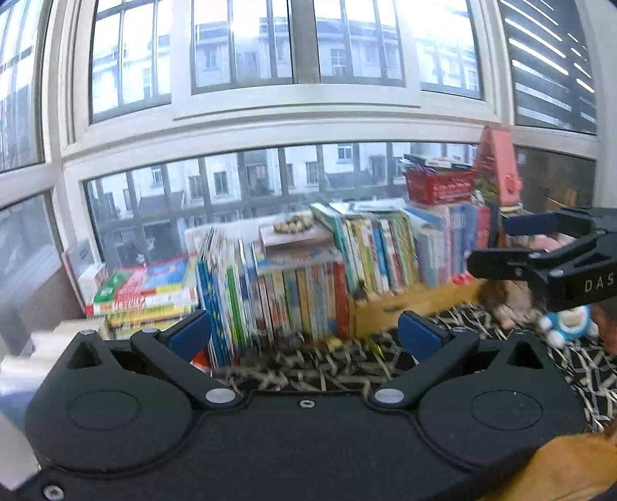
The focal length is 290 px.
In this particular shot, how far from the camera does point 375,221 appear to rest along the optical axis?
72.7 centimetres

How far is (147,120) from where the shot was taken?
0.627m

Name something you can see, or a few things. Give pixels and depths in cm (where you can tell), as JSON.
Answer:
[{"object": "patterned black-and-cream cover", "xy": [482, 328]}, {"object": "red basket", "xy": [437, 186], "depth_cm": 72.9}, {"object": "plush toy", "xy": [568, 323]}, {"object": "wide bay window", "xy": [246, 115]}]

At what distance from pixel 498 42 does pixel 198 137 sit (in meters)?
1.076

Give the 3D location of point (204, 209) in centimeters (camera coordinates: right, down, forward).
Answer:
(-31.5, -10.1, 85.0)

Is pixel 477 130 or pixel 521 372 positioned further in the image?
pixel 477 130

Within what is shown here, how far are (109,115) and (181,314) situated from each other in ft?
2.069

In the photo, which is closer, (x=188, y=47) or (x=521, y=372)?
(x=521, y=372)

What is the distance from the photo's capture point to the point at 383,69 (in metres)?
0.701

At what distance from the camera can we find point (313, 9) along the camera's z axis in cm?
59.6

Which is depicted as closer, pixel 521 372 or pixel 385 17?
pixel 521 372

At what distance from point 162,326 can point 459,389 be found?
0.649 m

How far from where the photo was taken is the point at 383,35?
66.4 cm

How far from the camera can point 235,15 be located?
0.590 metres

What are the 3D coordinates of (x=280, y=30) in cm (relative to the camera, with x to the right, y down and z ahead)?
(-7.1, -57.6, 63.1)

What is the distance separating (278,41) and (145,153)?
47.0 centimetres

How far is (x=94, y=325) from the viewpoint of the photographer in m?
0.482

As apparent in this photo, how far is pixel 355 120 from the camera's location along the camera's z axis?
0.753 meters
